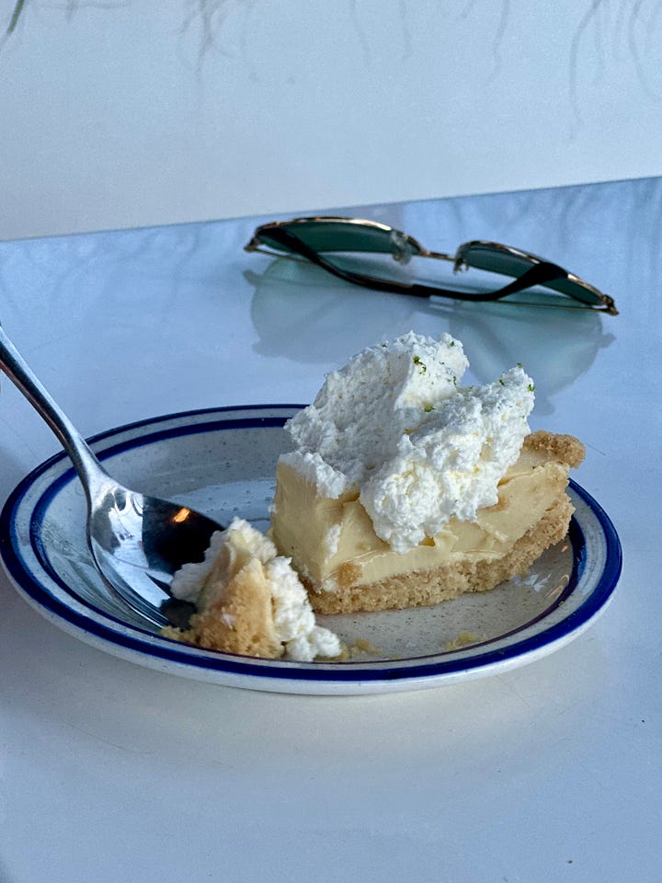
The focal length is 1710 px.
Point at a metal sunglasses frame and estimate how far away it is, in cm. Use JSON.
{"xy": [417, 249], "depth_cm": 67.5}
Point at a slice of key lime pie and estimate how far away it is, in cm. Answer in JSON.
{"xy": [416, 481], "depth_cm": 44.8}
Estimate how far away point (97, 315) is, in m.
0.624
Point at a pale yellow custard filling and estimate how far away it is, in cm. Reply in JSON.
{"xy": [373, 562], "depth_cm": 45.5}
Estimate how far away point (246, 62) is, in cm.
78.9
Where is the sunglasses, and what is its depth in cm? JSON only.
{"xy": [405, 247], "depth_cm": 67.5}
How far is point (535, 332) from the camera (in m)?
0.626
